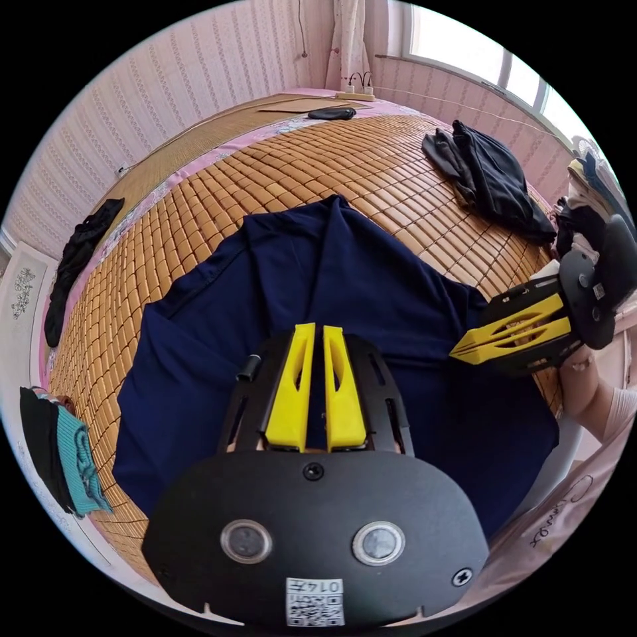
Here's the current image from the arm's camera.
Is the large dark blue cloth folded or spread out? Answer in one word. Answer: spread
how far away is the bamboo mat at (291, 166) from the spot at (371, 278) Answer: 27.8 centimeters
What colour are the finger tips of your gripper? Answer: yellow
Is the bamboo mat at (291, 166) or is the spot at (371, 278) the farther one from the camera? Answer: The bamboo mat
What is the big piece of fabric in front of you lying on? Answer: a bamboo mat
